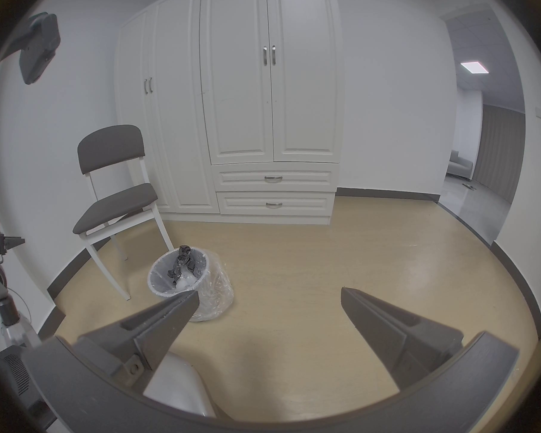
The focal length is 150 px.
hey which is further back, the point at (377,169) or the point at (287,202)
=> The more distant is the point at (377,169).
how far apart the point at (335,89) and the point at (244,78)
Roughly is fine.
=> Close to 49 cm.
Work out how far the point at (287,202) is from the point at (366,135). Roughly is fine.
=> roughly 104 cm
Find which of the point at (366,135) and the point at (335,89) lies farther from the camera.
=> The point at (366,135), by depth.
